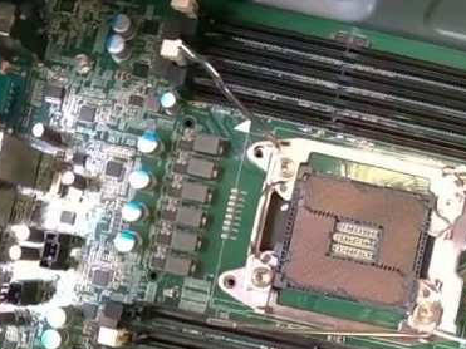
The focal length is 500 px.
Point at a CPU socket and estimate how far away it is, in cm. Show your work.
Pixel: (354, 241)
Opposite edges: (287, 226), (422, 252)
Size in the image = sqrt((422 - 287)**2 + (252 - 226)**2) = 137 px
Physical size ~ 5.8 cm
Depth = focal length * physical size / size in the image = 500 * 5.8 / 137 = 21.2 cm
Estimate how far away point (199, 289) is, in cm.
20.9
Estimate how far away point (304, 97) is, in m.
0.210
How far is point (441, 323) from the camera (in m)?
0.200
